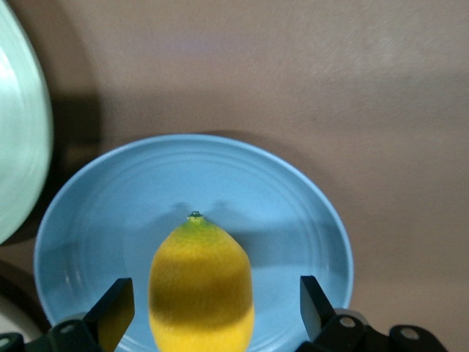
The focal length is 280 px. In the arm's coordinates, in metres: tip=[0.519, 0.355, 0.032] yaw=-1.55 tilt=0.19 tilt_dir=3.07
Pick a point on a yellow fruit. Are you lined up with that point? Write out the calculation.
Yellow fruit: at (201, 307)
Where the gripper would land: (217, 280)
Gap right in the picture ≈ -0.006 m
Gap up in the picture ≈ 0.004 m
Picture right, in the arm's axes = (cos(yaw), sin(yaw)) = (cos(-1.55), sin(-1.55)) = (0.021, -1.000)
Picture up, in the arm's axes = (-sin(yaw), cos(yaw)) = (1.000, 0.021)
Move = gap right × picture right + gap up × picture up = -0.006 × (0.021, -1.000) + 0.004 × (1.000, 0.021) = (0.004, 0.006) m
Target = tip + move = (0.519, 0.355) + (0.004, 0.006) = (0.523, 0.361) m
Length of the move = √(0.004² + 0.006²) = 0.007 m
Lined up (within 0.02 m)? 0.007 < 0.02, so yes
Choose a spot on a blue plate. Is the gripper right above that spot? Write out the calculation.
Blue plate: at (106, 223)
Where the gripper would land: (217, 280)
Gap right in the picture ≈ -0.073 m
Gap up in the picture ≈ 0.025 m
Picture right, in the arm's axes = (cos(yaw), sin(yaw)) = (cos(-1.55), sin(-1.55)) = (0.021, -1.000)
Picture up, in the arm's axes = (-sin(yaw), cos(yaw)) = (1.000, 0.021)
Move = gap right × picture right + gap up × picture up = -0.073 × (0.021, -1.000) + 0.025 × (1.000, 0.021) = (0.023, 0.074) m
Target = tip + move = (0.519, 0.355) + (0.023, 0.074) = (0.542, 0.429) m
Length of the move = √(0.023² + 0.074²) = 0.077 m
Lined up (within 0.02 m)? 0.077 ≥ 0.02, so no
